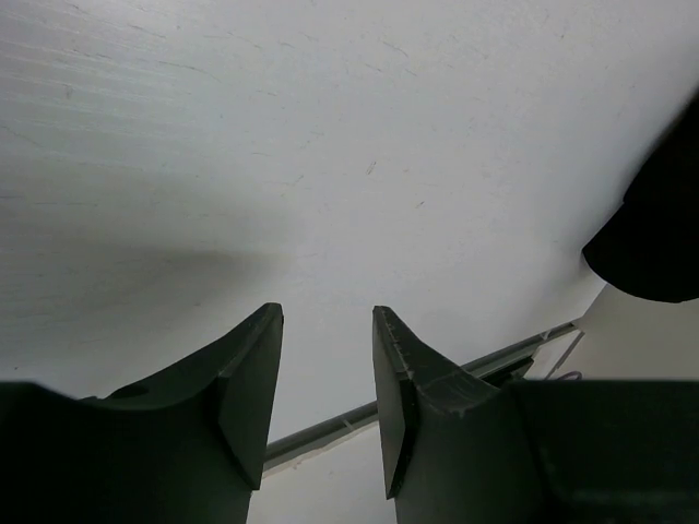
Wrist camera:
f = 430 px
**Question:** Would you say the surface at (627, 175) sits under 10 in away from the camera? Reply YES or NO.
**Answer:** NO

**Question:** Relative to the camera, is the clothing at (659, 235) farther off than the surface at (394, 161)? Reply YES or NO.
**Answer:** YES

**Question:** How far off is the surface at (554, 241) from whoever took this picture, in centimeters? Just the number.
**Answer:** 42.6

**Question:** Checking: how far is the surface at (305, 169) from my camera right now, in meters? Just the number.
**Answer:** 0.176

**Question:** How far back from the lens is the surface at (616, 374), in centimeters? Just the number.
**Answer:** 73.7

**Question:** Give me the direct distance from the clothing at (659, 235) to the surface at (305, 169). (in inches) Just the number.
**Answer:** 17.8

